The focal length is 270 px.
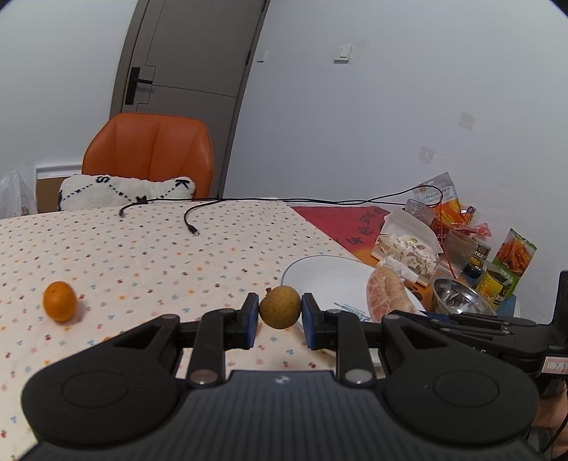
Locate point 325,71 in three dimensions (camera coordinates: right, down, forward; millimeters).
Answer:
(212, -815, 1104)

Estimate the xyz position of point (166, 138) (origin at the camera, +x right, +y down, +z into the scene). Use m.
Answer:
(-0.410, -0.349, 0.826)

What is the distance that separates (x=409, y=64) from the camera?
0.781m

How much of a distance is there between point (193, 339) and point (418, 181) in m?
0.951

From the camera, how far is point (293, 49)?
4.103 ft

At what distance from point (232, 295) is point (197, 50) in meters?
1.675

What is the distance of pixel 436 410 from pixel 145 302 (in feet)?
0.988

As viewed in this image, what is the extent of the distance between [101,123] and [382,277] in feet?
5.542

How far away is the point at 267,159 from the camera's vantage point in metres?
1.518

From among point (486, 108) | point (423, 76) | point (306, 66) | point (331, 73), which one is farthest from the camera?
point (306, 66)

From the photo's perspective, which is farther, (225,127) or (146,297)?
(225,127)

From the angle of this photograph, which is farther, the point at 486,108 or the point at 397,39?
the point at 397,39

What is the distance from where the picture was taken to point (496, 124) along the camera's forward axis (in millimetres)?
585

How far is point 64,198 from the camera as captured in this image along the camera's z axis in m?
0.610

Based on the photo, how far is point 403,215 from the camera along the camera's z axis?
1.574 feet

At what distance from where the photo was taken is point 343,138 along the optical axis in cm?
109.2

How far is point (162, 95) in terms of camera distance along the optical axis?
4.440 feet

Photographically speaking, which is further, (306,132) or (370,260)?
(306,132)

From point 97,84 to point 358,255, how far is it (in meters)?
1.636

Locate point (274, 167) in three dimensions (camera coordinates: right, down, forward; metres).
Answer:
(-0.045, -0.394, 1.479)

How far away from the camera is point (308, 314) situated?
0.125m

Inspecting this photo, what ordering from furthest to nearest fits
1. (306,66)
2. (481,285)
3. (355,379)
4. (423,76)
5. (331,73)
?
(306,66) > (331,73) > (423,76) > (481,285) > (355,379)

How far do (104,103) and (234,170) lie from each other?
1024mm
